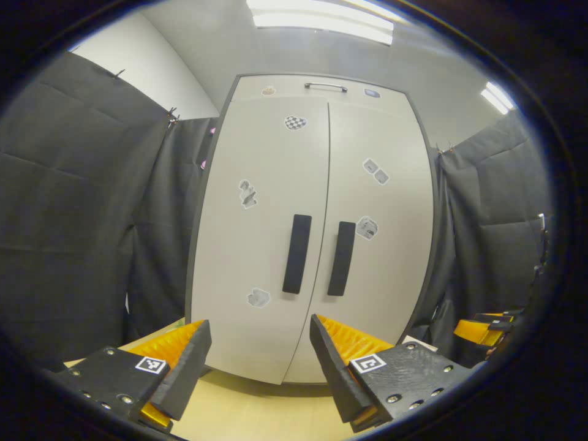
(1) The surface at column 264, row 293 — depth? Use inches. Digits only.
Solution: 13.8
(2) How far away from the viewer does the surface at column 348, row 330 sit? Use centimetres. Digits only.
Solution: 11.2
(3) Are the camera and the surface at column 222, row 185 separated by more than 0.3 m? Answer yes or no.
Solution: yes
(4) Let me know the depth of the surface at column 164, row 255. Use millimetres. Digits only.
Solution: 907
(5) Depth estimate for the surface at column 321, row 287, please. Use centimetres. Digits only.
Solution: 34.4
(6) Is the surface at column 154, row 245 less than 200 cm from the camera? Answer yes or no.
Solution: yes
